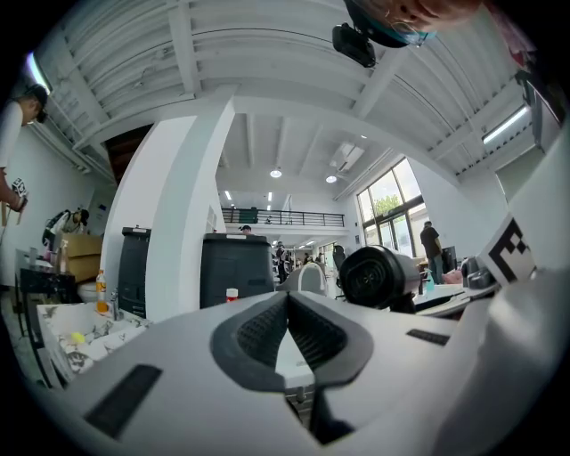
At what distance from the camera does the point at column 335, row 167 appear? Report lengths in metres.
Approx. 5.88 m.

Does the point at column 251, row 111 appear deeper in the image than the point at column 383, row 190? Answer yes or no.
No.

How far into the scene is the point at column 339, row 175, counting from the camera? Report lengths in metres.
Approx. 6.05 m.

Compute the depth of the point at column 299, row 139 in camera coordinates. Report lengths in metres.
Approx. 4.65 m.

